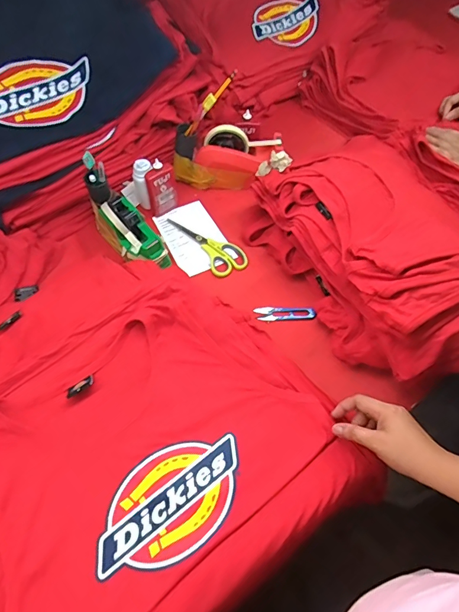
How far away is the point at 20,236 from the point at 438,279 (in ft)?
2.301

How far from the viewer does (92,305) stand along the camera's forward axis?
0.664m

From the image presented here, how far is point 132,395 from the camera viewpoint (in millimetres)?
628

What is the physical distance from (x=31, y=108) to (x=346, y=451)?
2.610 feet

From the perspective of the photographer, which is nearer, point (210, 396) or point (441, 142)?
point (210, 396)

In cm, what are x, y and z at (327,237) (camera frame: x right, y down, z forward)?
(16.1, -11.4, 67.9)

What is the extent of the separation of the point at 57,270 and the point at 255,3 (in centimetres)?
79.2

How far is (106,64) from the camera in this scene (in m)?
0.764

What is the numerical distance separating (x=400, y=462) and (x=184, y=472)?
0.948ft

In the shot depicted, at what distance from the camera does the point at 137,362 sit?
2.112 feet

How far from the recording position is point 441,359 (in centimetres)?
63.5

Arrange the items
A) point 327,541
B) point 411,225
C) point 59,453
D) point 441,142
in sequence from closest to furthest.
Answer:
point 59,453 < point 411,225 < point 441,142 < point 327,541

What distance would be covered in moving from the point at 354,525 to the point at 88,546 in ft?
3.407

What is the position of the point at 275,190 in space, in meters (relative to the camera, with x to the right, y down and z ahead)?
(0.081, -0.201, 0.719)

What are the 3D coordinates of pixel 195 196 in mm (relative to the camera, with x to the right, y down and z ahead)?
(-71, -230, 866)

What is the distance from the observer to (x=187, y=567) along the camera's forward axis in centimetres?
53.5

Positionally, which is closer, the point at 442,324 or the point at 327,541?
the point at 442,324

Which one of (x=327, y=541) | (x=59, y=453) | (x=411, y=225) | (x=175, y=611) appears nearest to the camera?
(x=175, y=611)

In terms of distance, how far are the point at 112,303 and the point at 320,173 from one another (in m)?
0.415

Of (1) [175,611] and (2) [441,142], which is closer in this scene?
(1) [175,611]

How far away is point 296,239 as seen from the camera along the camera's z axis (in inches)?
28.14

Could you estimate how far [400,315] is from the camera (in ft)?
1.930

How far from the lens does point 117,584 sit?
52.0 cm
